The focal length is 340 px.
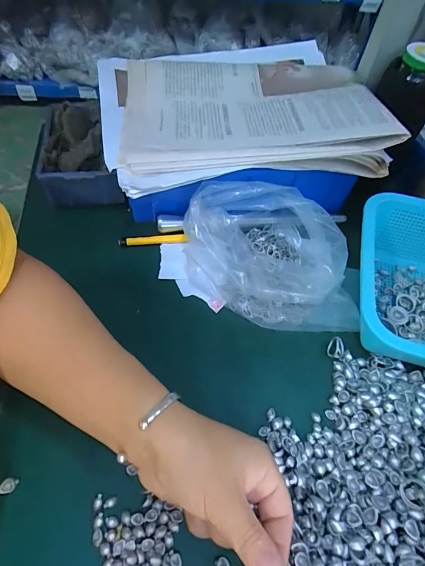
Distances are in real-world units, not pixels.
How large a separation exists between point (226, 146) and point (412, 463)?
322 mm

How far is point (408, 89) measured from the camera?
39.2 cm

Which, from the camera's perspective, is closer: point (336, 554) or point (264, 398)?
point (336, 554)

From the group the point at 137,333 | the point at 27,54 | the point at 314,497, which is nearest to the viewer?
the point at 314,497

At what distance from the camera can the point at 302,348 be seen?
0.354 m

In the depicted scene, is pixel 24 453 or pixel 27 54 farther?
pixel 27 54

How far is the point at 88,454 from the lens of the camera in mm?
281

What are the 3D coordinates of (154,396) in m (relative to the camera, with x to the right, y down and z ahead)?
(-0.039, 0.076, 0.232)

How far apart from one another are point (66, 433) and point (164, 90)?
375mm

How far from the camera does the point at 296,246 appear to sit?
15.55 inches

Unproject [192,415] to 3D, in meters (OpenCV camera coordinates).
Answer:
(-0.014, 0.088, 0.229)

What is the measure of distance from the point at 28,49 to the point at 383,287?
2.595 metres

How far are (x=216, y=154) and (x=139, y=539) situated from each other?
32.7cm

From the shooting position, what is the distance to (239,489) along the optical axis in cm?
20.4

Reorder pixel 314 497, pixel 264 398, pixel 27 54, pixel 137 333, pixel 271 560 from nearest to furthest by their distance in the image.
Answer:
pixel 271 560
pixel 314 497
pixel 264 398
pixel 137 333
pixel 27 54

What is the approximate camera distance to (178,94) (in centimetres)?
40.4

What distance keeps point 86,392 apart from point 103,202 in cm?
27.9

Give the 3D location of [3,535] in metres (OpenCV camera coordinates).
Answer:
(-0.150, 0.181, 0.247)

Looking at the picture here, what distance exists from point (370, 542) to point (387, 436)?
80mm

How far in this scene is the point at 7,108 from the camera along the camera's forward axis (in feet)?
6.321

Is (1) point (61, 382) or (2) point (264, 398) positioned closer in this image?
(1) point (61, 382)

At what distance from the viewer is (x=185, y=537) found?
0.256 meters

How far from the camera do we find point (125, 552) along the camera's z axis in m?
0.248
